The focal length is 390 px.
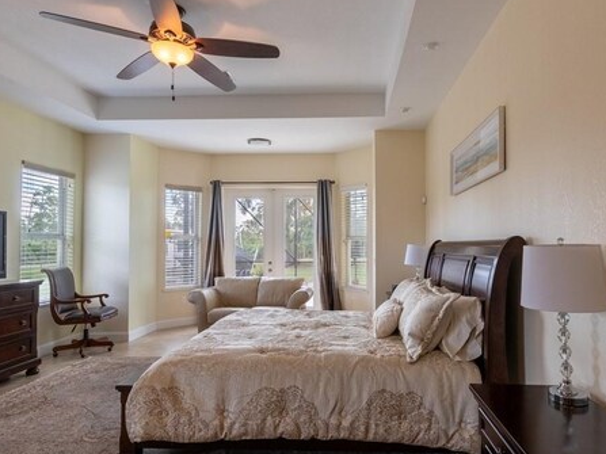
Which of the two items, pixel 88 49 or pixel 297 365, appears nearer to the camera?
pixel 297 365

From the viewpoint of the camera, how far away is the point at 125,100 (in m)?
4.89

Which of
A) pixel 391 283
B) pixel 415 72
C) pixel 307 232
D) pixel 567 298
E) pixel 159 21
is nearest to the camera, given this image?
pixel 567 298

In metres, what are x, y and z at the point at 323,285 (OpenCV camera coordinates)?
(0.34, 0.92, 6.12)

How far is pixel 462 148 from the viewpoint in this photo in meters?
3.20

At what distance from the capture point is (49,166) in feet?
16.5

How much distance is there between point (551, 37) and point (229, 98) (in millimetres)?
3606

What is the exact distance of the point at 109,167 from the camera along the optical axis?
554 cm

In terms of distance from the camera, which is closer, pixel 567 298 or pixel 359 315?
pixel 567 298

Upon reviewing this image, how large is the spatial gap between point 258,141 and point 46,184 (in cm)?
266

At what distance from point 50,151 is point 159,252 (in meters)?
1.96

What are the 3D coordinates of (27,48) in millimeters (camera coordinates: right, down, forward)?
(-2466, -1613, 3784)

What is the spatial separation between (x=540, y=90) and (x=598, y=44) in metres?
0.47

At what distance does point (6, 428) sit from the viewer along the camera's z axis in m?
2.88

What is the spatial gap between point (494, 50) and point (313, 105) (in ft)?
7.82

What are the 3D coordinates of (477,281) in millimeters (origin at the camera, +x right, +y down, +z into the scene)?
(1097, 340, 2358)

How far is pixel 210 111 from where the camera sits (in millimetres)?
4737

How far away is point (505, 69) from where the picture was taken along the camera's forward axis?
2.36 m

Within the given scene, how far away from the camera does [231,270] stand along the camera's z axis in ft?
21.8

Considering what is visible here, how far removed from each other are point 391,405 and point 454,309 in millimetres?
650

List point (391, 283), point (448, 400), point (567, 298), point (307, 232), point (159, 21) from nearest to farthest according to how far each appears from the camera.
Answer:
point (567, 298) → point (448, 400) → point (159, 21) → point (391, 283) → point (307, 232)

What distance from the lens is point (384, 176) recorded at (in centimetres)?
503
